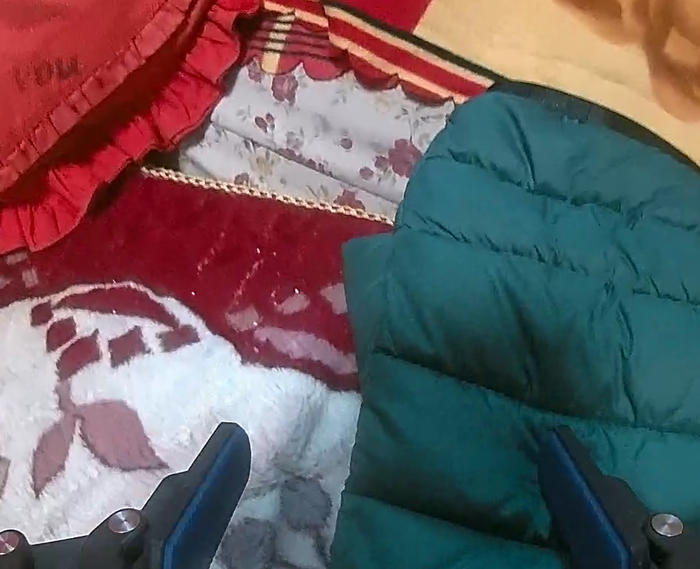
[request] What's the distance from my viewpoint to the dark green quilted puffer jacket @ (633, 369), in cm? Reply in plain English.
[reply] In this image, the depth of the dark green quilted puffer jacket @ (633, 369) is roughly 10.4 cm.
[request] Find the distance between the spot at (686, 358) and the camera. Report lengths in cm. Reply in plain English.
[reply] In camera coordinates, the spot at (686, 358) has a depth of 10.2 cm.
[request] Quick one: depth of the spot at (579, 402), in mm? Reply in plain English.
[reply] The distance between the lens and the spot at (579, 402) is 107 mm.
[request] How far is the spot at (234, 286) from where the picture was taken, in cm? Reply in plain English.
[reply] The camera sees the spot at (234, 286) at a depth of 25.4 cm.
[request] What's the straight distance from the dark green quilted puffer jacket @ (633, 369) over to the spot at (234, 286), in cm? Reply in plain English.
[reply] distance from the dark green quilted puffer jacket @ (633, 369) to the spot at (234, 286) is roughly 20.8 cm
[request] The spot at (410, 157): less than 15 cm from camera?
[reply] no
